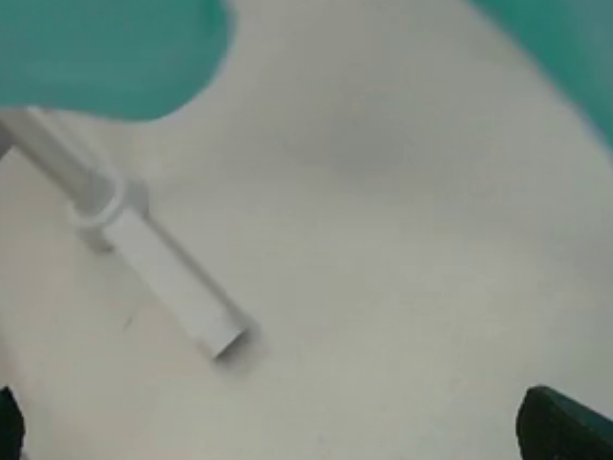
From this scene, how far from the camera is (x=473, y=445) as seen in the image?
44.1cm

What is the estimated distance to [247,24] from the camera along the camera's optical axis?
0.701 m

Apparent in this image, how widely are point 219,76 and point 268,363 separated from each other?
264 mm

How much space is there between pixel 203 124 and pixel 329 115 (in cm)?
11.1

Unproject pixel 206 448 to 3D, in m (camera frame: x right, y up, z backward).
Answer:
(-0.062, -0.134, -0.515)

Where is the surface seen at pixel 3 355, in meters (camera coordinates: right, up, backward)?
(-0.233, -0.096, -0.640)

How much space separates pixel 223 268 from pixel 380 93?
0.531 feet

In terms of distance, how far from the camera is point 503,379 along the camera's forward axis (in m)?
0.452

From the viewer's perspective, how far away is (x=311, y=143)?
0.602 meters

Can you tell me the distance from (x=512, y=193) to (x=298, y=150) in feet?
0.537

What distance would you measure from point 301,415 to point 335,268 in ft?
0.318

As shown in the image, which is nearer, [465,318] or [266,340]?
[465,318]

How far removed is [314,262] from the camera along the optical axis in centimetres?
54.9

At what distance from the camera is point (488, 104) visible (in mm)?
548

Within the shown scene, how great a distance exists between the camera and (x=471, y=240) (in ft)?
1.653

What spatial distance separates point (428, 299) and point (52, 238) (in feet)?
1.096

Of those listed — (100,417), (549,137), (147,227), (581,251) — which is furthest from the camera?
(147,227)

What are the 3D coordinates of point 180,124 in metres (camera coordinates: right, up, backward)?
(-0.100, 0.083, -0.678)

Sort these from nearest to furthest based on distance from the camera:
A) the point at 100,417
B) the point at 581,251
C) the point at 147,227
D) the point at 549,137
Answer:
the point at 581,251
the point at 549,137
the point at 100,417
the point at 147,227

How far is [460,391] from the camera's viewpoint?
1.506ft

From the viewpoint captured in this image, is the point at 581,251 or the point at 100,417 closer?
the point at 581,251

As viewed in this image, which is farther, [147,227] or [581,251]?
[147,227]

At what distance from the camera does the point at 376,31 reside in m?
0.628
